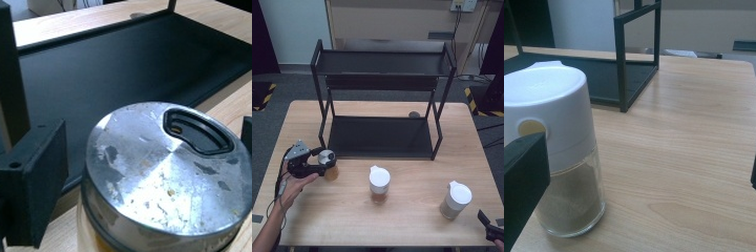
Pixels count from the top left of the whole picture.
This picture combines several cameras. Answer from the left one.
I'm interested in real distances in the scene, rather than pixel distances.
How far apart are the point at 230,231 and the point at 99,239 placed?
0.03 m

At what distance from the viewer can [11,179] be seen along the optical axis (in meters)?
0.07

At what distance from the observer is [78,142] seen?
0.24m

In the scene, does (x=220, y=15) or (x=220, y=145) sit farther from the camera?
(x=220, y=15)

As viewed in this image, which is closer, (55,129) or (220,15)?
(55,129)

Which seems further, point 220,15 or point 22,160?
point 220,15

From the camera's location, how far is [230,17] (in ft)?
1.91

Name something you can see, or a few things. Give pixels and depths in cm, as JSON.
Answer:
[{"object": "metal-lidded jar", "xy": [168, 184], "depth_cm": 8.2}]

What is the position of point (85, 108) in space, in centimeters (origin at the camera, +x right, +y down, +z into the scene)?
(-4.2, -1.8, 27.0)

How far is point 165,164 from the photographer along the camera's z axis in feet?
0.27

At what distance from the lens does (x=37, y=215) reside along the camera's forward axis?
0.07m

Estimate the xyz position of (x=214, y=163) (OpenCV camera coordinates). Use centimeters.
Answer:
(2.4, 1.0, 7.3)

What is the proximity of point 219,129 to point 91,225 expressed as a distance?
0.05 m

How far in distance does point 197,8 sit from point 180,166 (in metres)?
0.62

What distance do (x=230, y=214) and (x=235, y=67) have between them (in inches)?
13.91

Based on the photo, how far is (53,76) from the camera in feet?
1.01

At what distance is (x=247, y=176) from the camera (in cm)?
7.2

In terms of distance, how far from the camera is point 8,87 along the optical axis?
0.10 metres
